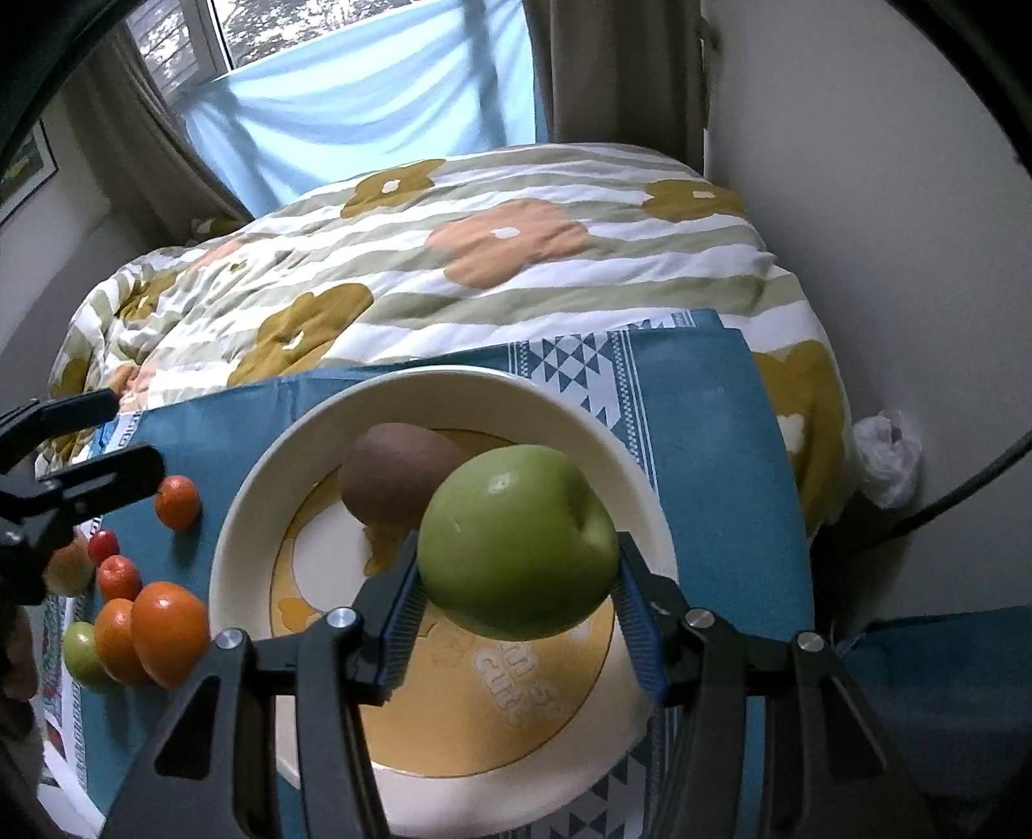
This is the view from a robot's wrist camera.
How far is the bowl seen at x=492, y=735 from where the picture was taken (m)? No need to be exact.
About 0.12 metres.
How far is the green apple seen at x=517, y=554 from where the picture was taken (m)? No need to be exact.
About 0.08 metres.
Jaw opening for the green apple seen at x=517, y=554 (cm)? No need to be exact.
I'd estimate 5 centimetres.
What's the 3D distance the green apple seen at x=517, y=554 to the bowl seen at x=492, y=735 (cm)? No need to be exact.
That's roughly 10 centimetres.
